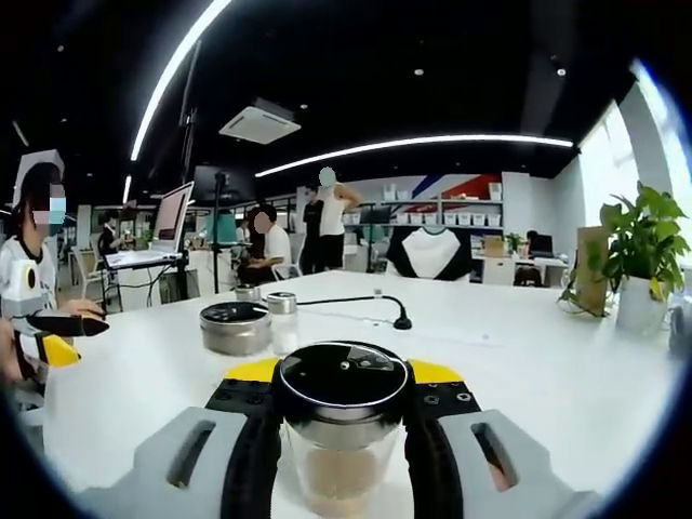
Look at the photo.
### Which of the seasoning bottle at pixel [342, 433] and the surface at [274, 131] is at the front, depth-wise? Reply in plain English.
Weighing the seasoning bottle at pixel [342, 433] against the surface at [274, 131] for camera distance, the nearer is the seasoning bottle at pixel [342, 433].

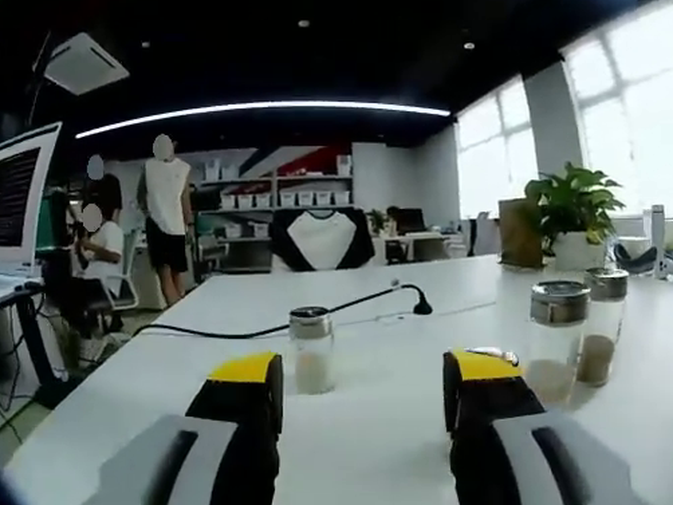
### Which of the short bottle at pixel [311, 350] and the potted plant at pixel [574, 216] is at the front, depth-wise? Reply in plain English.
Weighing the short bottle at pixel [311, 350] against the potted plant at pixel [574, 216] for camera distance, the nearer is the short bottle.

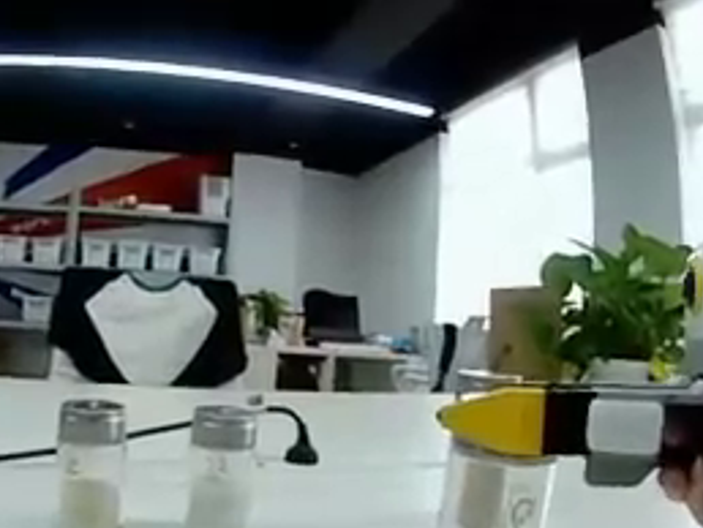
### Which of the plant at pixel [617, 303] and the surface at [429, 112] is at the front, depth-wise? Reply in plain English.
Weighing the plant at pixel [617, 303] against the surface at [429, 112] for camera distance, the nearer is the plant at pixel [617, 303].

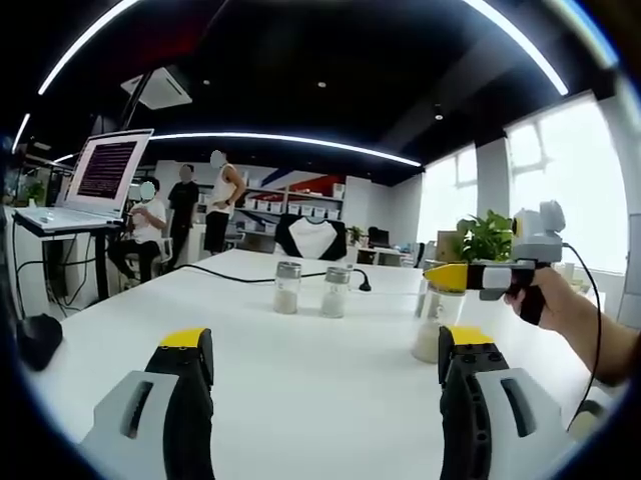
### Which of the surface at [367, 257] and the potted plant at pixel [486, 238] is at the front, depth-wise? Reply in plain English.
Weighing the surface at [367, 257] against the potted plant at pixel [486, 238] for camera distance, the nearer is the potted plant at pixel [486, 238].

